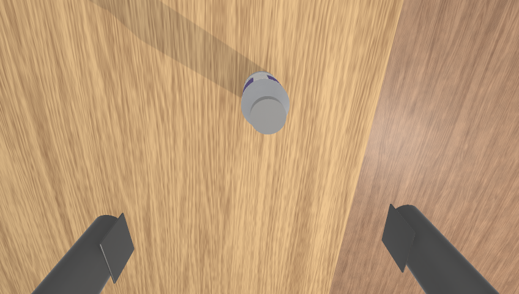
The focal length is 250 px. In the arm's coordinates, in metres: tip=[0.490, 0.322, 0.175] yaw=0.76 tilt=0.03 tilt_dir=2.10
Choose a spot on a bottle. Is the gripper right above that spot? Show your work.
Bottle: pixel (266, 106)
Where the gripper would land: (254, 123)
Offset right in the picture: about 0.011 m
Offset up in the picture: about 0.021 m
Picture right, in the arm's axes = (cos(yaw), sin(yaw)) = (cos(0.76), sin(0.76)) = (0.725, 0.689)
Picture up, in the arm's axes = (-sin(yaw), cos(yaw)) = (-0.689, 0.725)
Move = offset right * picture right + offset up * picture up = 0.011 * (0.725, 0.689) + 0.021 * (-0.689, 0.725) = (-0.006, 0.023) m
Target = tip + move = (0.490, 0.322) + (-0.006, 0.023) = (0.484, 0.345) m
Distance to move = sqrt((-0.006)^2 + 0.023^2) = 0.024 m
Lined up (within 0.02 m)? 0.024 >= 0.02, so no
